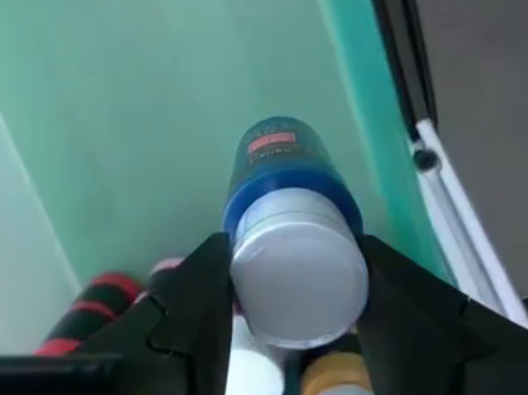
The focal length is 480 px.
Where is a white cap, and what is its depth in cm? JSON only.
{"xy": [298, 265], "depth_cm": 8.9}
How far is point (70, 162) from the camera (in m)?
0.246
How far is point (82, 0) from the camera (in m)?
0.224
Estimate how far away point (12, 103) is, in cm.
23.9
